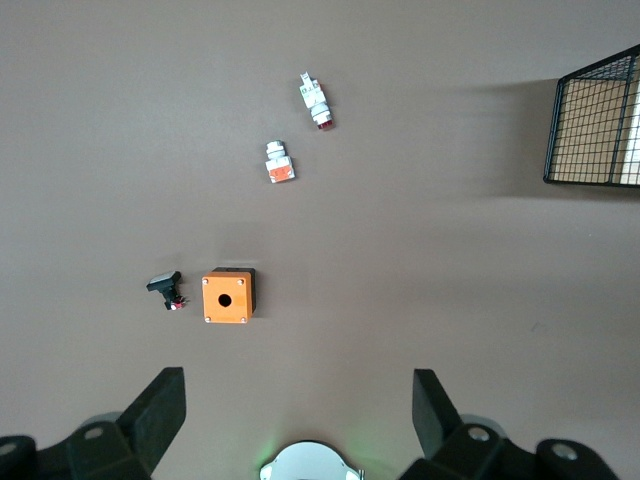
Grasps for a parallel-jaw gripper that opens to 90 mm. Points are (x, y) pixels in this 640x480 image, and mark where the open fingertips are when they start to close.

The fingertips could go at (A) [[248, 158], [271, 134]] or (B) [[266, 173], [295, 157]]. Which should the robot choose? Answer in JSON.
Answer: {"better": "B", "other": "slips"}

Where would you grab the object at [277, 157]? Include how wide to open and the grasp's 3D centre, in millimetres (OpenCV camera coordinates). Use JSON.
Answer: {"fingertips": [[263, 167], [296, 155]], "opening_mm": 58, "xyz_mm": [-70, -133, 624]}

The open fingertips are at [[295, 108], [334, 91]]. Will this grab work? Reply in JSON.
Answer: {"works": true}

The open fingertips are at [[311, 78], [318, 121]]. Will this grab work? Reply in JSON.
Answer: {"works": false, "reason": "too_narrow"}

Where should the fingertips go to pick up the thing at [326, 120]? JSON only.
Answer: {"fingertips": [[301, 108], [330, 95]]}

